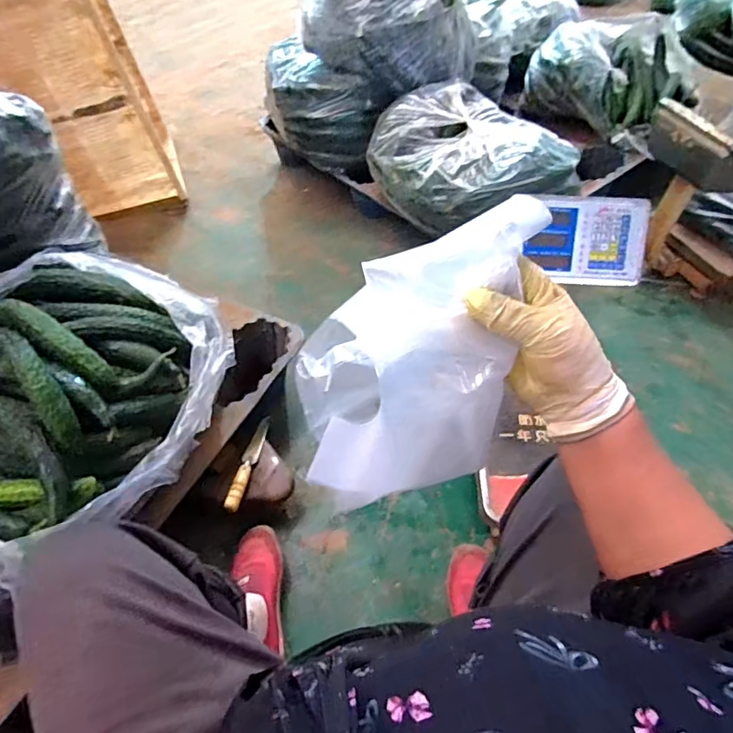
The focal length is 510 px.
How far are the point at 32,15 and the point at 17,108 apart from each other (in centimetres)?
45.8

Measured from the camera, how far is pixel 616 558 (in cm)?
36.1

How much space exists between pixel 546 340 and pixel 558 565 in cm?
25.6

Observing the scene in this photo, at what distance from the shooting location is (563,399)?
36.0cm

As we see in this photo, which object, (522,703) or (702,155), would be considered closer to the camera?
(522,703)

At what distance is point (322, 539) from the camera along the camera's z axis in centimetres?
92.2

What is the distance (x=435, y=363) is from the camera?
354 mm

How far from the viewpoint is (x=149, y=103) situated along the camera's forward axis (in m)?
1.733

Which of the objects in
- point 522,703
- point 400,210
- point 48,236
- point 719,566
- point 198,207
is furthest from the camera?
point 198,207

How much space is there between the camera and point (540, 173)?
1095mm

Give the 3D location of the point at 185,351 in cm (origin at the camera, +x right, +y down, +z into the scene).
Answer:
(-28.4, -2.4, 80.1)

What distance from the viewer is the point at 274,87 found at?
140.9 cm

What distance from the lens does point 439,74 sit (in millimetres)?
1342

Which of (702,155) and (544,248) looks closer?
(544,248)

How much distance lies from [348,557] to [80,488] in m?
0.449

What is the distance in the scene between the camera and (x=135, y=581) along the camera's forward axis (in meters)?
0.440

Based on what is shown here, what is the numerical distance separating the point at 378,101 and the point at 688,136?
2.440 ft

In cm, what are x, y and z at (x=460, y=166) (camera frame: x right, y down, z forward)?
(21.1, -44.8, 114.2)

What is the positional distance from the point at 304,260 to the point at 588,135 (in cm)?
95.9

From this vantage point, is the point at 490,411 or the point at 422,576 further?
the point at 422,576

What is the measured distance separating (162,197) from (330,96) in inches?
23.69

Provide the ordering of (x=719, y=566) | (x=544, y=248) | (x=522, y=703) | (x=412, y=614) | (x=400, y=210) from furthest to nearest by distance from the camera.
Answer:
(x=400, y=210) > (x=544, y=248) > (x=412, y=614) > (x=719, y=566) > (x=522, y=703)

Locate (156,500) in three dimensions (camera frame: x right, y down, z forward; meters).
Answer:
(-0.333, 0.213, 0.811)
